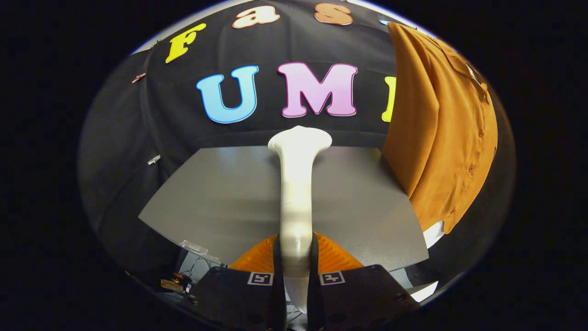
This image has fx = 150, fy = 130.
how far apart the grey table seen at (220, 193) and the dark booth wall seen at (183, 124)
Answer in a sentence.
The distance from the grey table seen at (220, 193) to the dark booth wall seen at (183, 124) is 27.0 in.
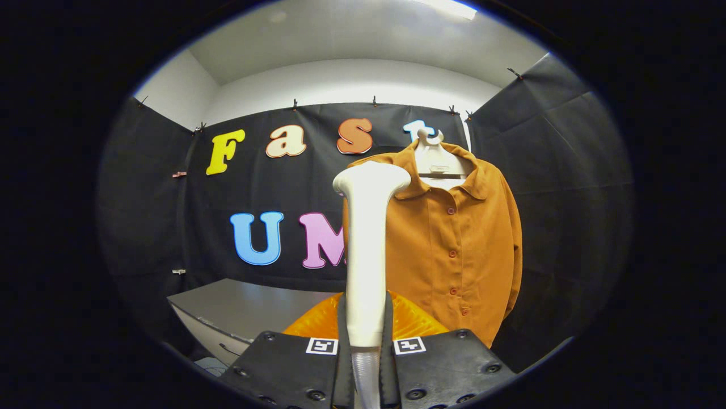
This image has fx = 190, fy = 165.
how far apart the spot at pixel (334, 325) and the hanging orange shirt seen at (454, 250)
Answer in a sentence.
The distance from the spot at pixel (334, 325) to the hanging orange shirt seen at (454, 250) is 12.8 in.
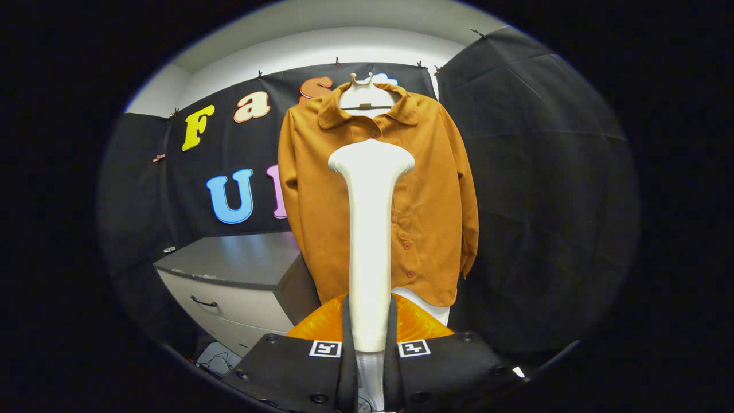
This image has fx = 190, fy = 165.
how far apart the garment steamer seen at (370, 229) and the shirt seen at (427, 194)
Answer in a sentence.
The distance from the garment steamer seen at (370, 229) to the shirt seen at (427, 194) is 11.8 in.
